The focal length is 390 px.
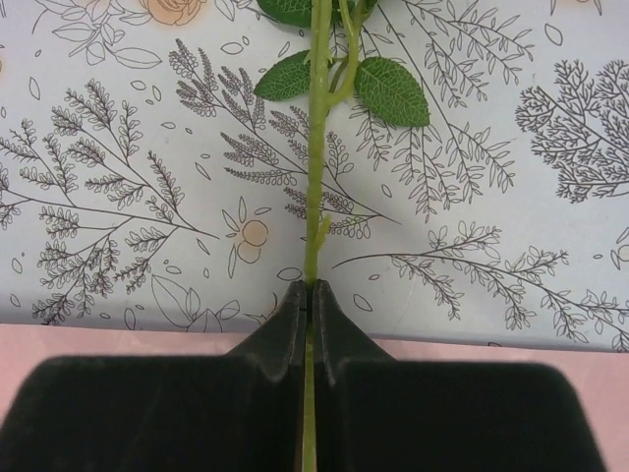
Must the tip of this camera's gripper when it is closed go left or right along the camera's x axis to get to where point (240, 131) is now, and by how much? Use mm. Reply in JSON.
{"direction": "left", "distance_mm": 29}

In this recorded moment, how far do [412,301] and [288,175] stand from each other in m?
0.069

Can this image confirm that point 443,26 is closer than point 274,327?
No

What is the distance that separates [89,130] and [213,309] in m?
0.092

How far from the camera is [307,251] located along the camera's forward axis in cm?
15.1

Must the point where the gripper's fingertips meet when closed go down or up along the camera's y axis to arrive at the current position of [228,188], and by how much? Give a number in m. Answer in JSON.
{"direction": "up", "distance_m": 0.040}

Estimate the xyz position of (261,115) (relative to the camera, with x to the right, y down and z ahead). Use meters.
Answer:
(-0.021, -0.050, 0.154)

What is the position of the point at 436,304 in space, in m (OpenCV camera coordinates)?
(0.047, 0.025, 0.148)

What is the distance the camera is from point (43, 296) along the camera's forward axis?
165mm

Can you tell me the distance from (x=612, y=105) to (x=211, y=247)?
161 mm

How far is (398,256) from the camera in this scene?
14.9cm

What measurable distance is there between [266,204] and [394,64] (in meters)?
0.072

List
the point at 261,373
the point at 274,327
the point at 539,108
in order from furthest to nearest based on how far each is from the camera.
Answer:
the point at 539,108, the point at 274,327, the point at 261,373

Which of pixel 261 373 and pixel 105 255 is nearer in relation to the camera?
pixel 261 373

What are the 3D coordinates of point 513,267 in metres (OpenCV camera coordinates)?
(0.075, 0.010, 0.145)

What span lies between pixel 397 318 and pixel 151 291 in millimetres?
101

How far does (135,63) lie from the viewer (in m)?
0.158

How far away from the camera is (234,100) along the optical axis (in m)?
0.155

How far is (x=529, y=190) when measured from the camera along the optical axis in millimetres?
144

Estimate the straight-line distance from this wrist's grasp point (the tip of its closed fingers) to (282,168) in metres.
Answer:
0.049

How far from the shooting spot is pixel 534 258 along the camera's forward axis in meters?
0.144

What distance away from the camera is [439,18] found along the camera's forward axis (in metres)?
0.146

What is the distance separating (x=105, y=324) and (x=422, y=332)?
13.1cm

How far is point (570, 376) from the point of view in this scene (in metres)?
0.143

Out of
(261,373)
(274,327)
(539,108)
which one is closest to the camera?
(261,373)

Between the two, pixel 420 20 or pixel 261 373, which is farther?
pixel 420 20

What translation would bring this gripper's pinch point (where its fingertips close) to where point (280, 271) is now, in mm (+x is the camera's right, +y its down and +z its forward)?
(-12, -7, 5)
